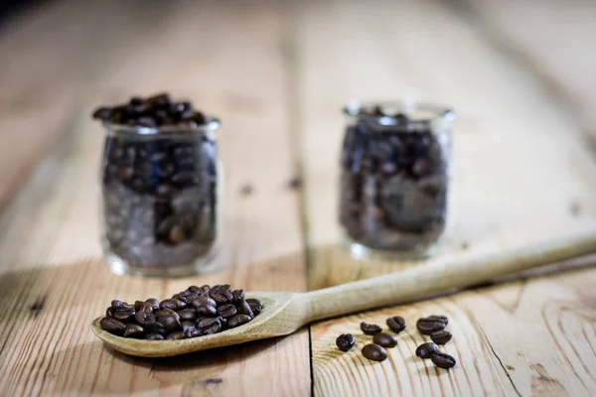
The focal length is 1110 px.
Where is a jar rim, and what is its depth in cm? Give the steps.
Pixel: (163, 130)
Endpoints: (105, 127), (221, 125)
Span in pixels = √((221 - 105)² + (127 - 125)²) = 116 px
Actual span ≈ 5.9 cm
Distance = focal length · actual span / span in pixels = 1110 · 5.9 / 116 = 56.5 cm
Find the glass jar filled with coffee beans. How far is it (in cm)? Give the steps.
Pixel: (159, 187)
Endpoints: (157, 95), (163, 274)
Span in pixels = √((163 - 157)² + (274 - 95)²) = 179 px
Actual span ≈ 9.1 cm
Distance = focal length · actual span / span in pixels = 1110 · 9.1 / 179 = 56.4 cm
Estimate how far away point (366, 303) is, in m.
0.530
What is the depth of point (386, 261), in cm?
61.1
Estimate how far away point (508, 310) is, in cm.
54.1
